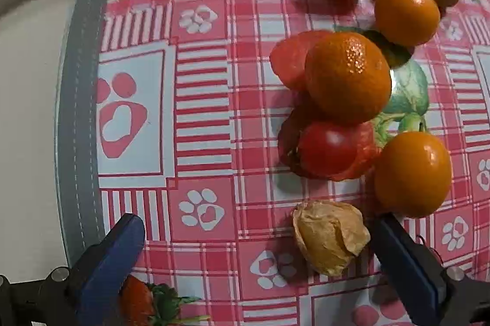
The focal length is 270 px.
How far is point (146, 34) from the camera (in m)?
0.127
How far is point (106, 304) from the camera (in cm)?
6.7
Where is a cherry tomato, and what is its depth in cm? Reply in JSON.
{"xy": [327, 148], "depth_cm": 9.9}
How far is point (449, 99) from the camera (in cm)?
12.1
